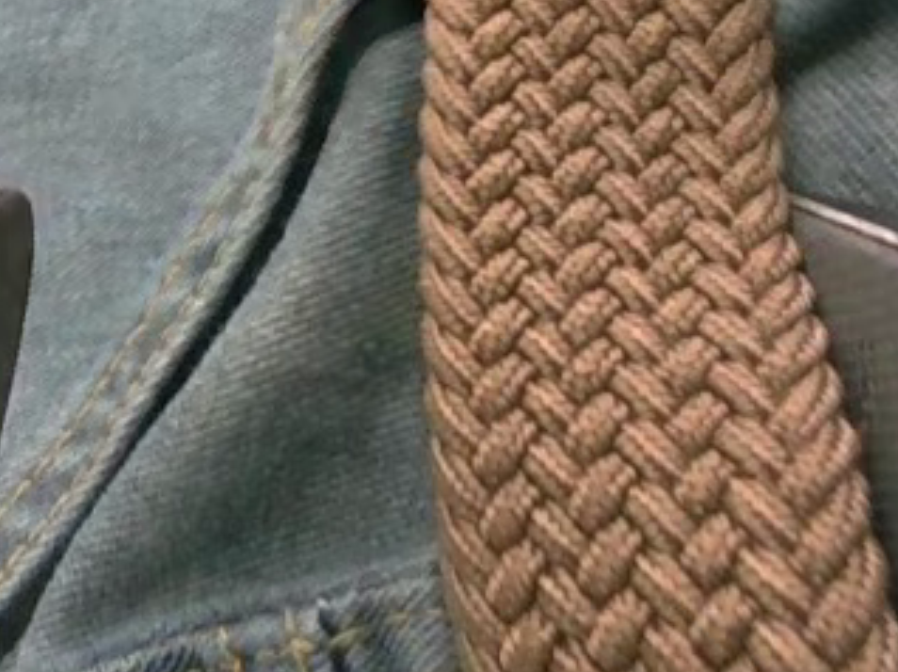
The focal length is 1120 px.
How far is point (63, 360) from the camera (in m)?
0.15
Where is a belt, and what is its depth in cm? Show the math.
Position in the image: (628, 264)
Endpoints: (425, 320), (800, 255)
Apparent span = sqrt((800 - 425)^2 + (320 - 255)^2) = 381 px
True span ≈ 3.0 cm
Depth = focal length * true span / apparent span = 1120 * 3.0 / 381 = 8.8 cm
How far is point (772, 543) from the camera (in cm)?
8.3
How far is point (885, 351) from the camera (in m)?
0.09
